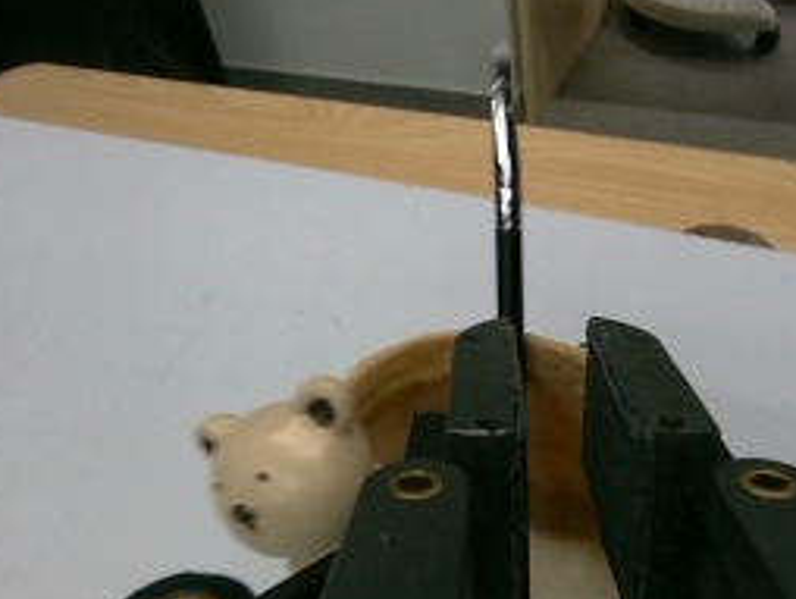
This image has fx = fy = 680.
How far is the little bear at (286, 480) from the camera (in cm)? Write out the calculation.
Physical span ≈ 2.5 cm
Endpoints: (217, 507), (367, 450)
Span in pixels = √((367 - 217)² + (507 - 450)²) = 160 px
Distance = focal length × physical span / span in pixels = 680 × 2.5 / 160 = 10.6 cm
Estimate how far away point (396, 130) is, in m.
0.41
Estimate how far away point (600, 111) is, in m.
1.54
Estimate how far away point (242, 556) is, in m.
0.20
